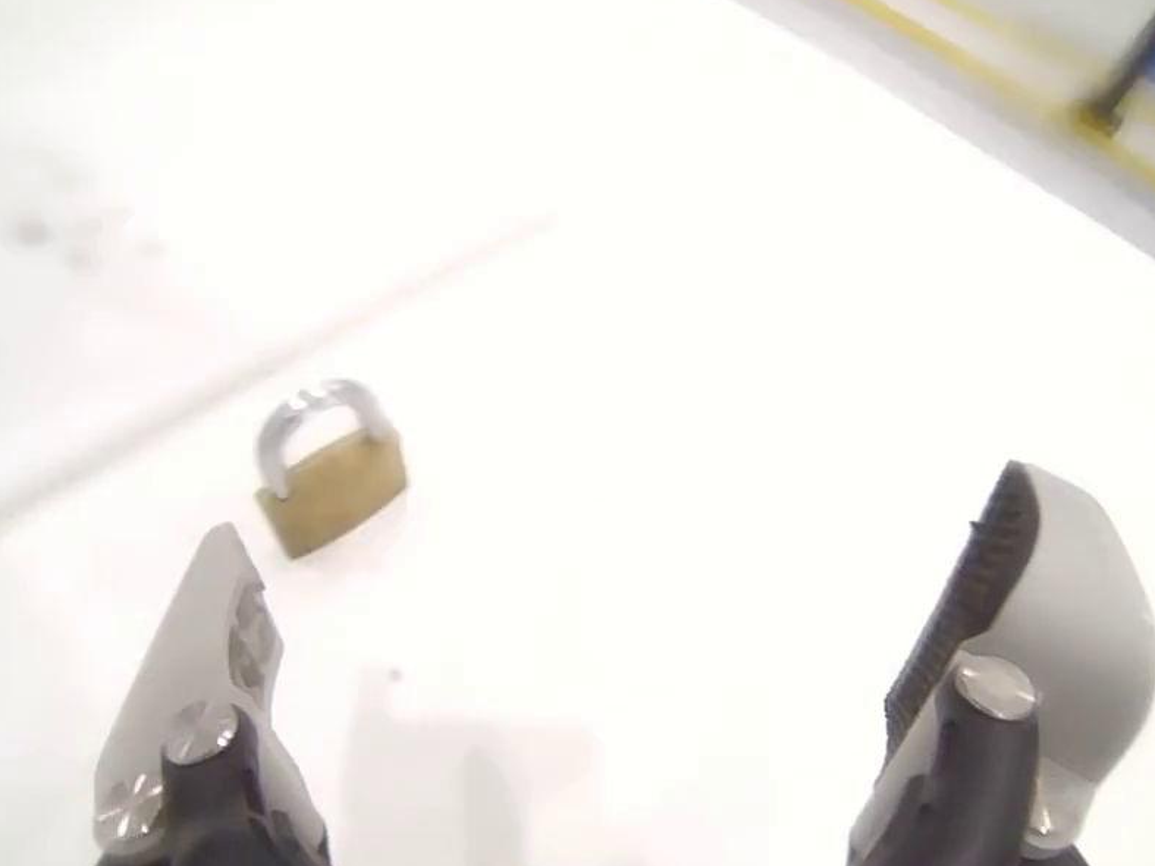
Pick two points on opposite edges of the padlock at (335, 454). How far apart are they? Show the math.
Physical span ≈ 4.4 cm
Opposite edges: (259, 501), (391, 421)
Span in the image = sqrt((391 - 259)^2 + (501 - 421)^2) = 154 px
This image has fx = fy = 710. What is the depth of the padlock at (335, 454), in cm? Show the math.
Depth = focal length * physical span / span in the image = 710 * 4.4 / 154 = 20.3 cm
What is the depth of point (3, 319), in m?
0.249
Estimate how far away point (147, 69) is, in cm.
32.9
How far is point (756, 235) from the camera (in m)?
0.338
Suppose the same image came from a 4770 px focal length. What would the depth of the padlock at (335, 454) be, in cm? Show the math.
Depth = focal length * physical span / span in the image = 4770 * 4.4 / 154 = 136.3 cm
